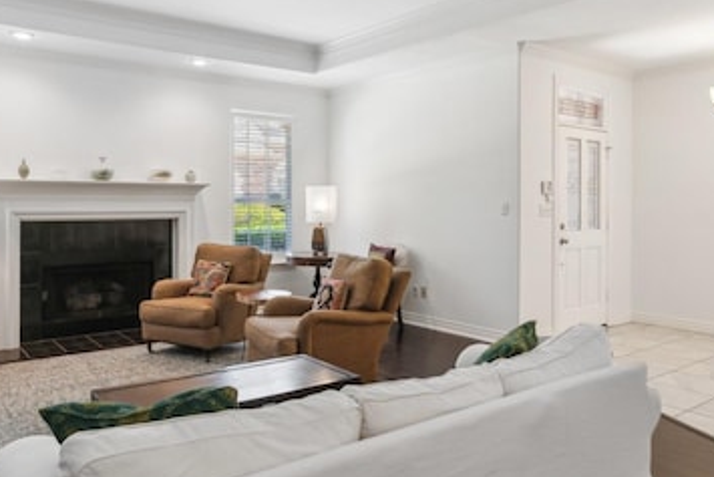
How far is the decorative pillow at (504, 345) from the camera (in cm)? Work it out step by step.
Edges: (475, 362), (537, 331)
Physical size ≈ 26.9 cm
Size in pixels = √((537 − 475)² + (362 − 331)²) = 69 px
Focal length ≈ 620 px
Depth = focal length × physical size / size in pixels = 620 × 26.9 / 69 = 241.7 cm
